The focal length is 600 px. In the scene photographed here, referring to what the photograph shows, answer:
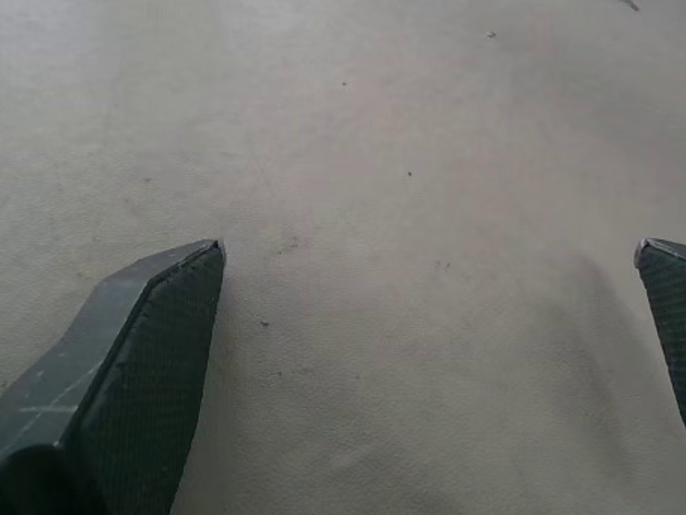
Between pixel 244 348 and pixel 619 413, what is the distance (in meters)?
0.064

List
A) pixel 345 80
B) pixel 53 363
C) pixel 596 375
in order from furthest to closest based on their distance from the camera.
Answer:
pixel 345 80 → pixel 596 375 → pixel 53 363

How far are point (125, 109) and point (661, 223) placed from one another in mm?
115

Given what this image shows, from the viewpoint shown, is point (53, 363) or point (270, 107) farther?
point (270, 107)

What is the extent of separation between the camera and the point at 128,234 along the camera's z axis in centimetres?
10.8

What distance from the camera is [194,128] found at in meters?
0.123

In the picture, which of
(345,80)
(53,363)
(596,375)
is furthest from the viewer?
(345,80)

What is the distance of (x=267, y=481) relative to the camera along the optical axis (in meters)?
0.088

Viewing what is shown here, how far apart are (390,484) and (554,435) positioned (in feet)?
0.093

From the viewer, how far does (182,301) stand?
0.089 m

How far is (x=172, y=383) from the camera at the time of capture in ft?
0.271

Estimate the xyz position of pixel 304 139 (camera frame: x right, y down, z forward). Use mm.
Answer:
(-8, -25, 125)

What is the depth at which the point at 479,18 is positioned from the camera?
15.8 cm

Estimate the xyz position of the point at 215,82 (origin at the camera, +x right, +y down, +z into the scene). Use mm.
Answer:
(-28, -39, 132)

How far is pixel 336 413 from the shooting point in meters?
0.095

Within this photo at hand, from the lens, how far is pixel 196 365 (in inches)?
3.63

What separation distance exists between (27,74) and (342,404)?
9.6cm

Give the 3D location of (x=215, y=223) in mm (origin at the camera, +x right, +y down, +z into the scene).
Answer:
(-23, -6, 111)

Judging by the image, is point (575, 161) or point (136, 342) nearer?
point (136, 342)

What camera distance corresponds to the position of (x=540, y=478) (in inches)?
3.63

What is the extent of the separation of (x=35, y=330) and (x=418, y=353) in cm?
6.2

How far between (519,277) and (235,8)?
98mm
